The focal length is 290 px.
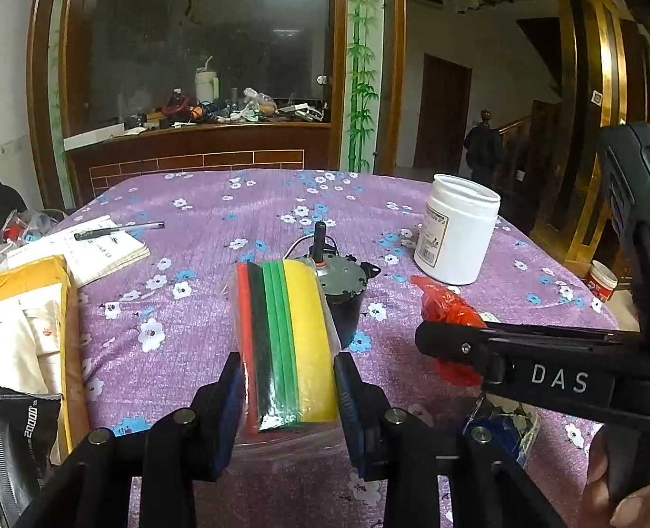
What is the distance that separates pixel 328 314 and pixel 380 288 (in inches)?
5.90

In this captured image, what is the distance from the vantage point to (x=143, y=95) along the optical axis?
1015 mm

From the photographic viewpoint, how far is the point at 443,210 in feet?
0.939

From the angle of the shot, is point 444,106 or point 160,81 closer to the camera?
point 160,81

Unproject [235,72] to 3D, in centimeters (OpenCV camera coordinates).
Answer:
(-35.6, -84.3, 103.9)

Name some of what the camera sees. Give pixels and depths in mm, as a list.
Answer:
- sponge pack (287, 344): 110 mm
- box (66, 315): 148 mm
- table (218, 201): 452 mm

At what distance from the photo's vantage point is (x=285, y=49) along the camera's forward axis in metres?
1.013

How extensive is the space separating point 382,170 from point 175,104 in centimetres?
96.4

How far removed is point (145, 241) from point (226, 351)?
0.223 metres

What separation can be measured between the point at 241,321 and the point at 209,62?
1356 millimetres

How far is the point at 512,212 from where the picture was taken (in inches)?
98.90

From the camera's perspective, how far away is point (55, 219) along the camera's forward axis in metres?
0.811

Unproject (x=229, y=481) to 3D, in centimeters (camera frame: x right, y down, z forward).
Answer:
(-4.7, 11.5, 11.8)

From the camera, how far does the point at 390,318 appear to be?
0.834ft

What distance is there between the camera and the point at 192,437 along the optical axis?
6.3 cm

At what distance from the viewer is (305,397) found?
98 mm

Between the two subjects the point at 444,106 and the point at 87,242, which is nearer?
the point at 87,242

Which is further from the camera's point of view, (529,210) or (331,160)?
(529,210)
